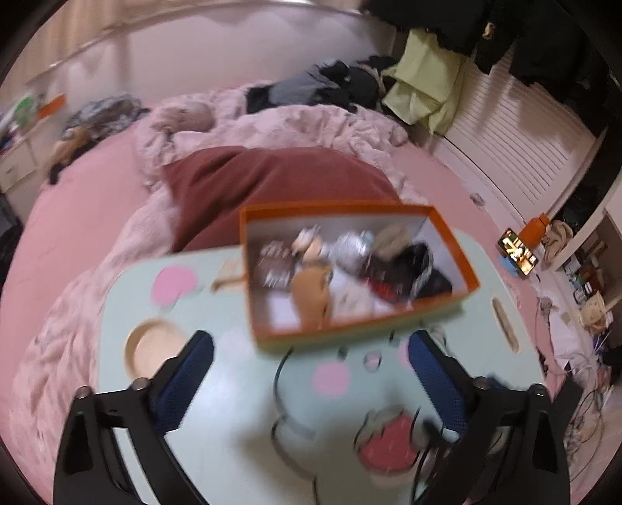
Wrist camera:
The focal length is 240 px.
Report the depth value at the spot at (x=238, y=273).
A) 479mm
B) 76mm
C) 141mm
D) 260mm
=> D
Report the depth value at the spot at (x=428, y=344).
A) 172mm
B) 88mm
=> B
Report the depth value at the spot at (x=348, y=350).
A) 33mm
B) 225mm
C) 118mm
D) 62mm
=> B
